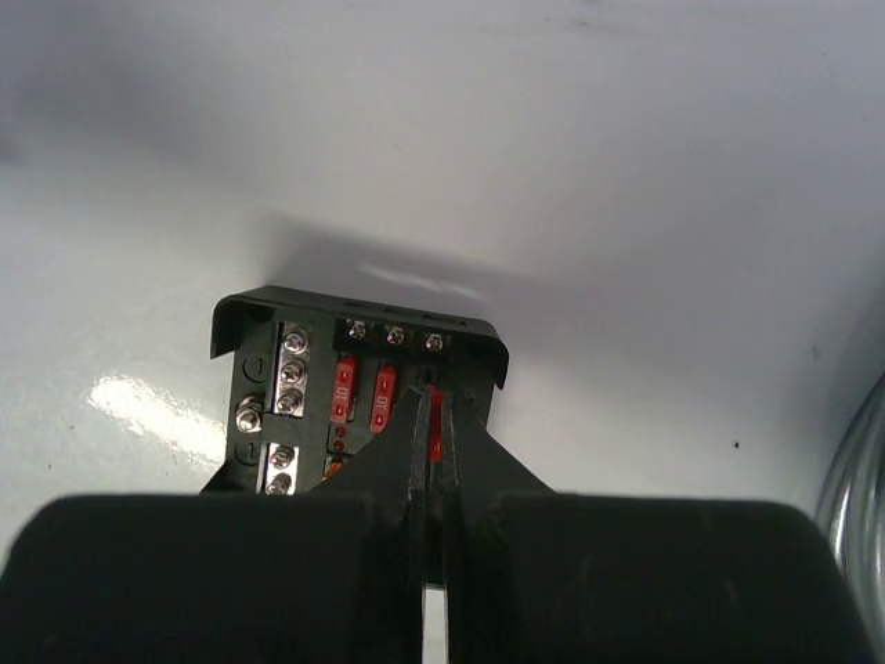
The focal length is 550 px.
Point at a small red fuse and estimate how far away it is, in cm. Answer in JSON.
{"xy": [346, 374], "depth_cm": 16.7}
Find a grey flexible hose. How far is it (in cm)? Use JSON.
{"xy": [852, 498], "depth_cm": 19.2}
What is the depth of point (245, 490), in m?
0.179
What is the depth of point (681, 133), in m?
0.182
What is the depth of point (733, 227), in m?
0.188
